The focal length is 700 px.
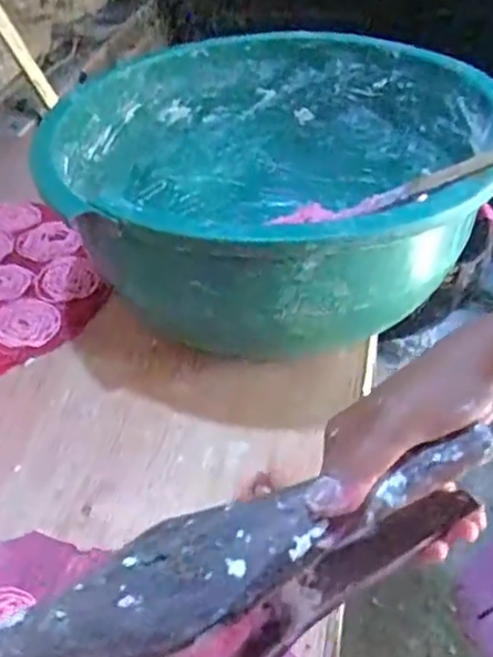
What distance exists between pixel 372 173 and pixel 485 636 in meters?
1.15

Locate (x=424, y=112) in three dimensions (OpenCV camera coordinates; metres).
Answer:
(0.203, -0.246, 0.814)

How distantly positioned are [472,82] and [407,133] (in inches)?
4.56

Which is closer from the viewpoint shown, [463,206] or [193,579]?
[193,579]

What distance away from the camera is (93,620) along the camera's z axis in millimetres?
288

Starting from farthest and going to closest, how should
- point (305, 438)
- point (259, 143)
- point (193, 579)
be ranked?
point (259, 143)
point (305, 438)
point (193, 579)

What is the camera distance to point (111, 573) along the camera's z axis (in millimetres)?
308

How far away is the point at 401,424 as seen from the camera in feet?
1.09

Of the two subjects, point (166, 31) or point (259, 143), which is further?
point (166, 31)

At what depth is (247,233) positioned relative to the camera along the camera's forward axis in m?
0.54

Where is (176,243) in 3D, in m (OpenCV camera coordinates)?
(-0.055, -0.067, 0.549)

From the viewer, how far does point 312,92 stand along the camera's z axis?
35.17 inches

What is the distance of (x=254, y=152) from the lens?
93.2cm

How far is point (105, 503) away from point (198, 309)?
187 millimetres

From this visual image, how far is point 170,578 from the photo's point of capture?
0.30m

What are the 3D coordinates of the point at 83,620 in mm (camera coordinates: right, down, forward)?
(-69, 124, 289)

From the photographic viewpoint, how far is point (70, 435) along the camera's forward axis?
0.65 m

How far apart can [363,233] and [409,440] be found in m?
0.24

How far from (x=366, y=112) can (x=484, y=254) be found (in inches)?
38.18

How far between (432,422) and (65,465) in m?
0.39

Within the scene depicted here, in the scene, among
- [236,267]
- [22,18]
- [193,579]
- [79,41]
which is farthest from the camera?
[79,41]

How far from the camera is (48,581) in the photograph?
53.7cm

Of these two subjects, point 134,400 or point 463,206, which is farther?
point 134,400
